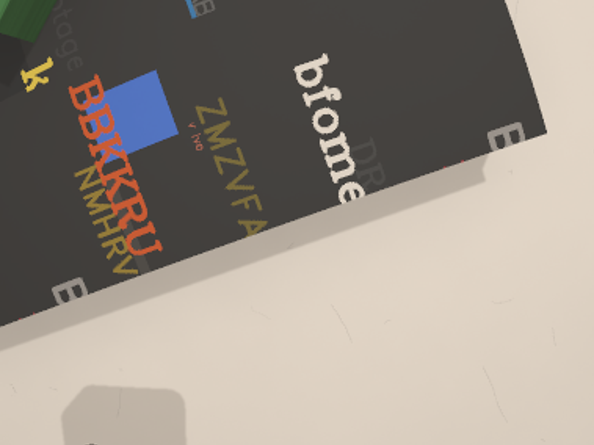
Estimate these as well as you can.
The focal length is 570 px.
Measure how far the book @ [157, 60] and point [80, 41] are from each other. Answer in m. Approximately 0.023m.
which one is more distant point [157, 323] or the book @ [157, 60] Point [157, 323].
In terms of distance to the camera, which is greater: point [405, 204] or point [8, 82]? Point [405, 204].
